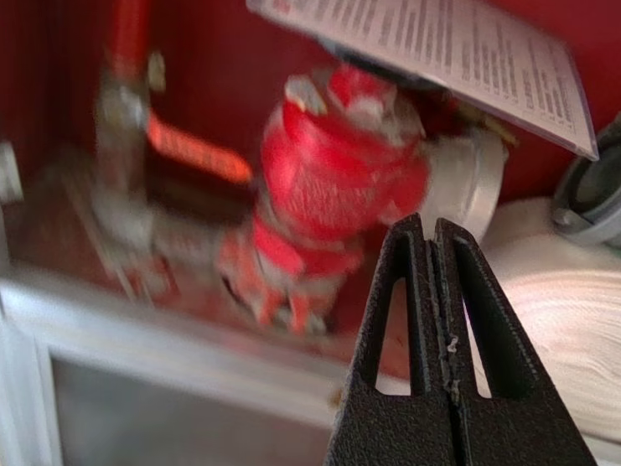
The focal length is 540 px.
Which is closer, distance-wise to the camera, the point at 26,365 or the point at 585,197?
the point at 585,197

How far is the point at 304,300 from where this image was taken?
17.38 inches

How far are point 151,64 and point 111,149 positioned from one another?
0.071 meters

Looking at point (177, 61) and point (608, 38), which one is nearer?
point (608, 38)

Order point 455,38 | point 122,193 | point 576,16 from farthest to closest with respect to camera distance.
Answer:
point 122,193, point 576,16, point 455,38

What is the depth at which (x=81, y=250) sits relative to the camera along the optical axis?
1.561ft

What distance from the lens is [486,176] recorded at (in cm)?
35.5

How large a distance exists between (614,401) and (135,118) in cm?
46.3

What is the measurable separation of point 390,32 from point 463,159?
0.116 m

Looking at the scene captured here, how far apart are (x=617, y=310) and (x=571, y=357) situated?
7.0cm

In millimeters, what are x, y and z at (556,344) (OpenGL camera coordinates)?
(208, -95, -435)

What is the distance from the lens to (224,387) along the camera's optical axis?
468mm

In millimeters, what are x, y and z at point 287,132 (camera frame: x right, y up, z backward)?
(-13, 64, -351)

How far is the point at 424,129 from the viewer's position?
1.228 ft

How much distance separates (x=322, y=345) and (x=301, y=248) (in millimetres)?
106

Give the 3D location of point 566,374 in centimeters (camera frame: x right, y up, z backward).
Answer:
(22.6, -12.5, -45.3)

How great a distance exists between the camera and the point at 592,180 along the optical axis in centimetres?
38.9

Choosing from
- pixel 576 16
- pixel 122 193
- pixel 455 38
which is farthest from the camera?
pixel 122 193

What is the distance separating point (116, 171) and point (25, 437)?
0.369 m

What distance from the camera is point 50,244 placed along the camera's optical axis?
1.543 feet

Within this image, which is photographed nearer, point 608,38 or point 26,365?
point 608,38

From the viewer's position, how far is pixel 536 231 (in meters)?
0.412

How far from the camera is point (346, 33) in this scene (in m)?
0.267
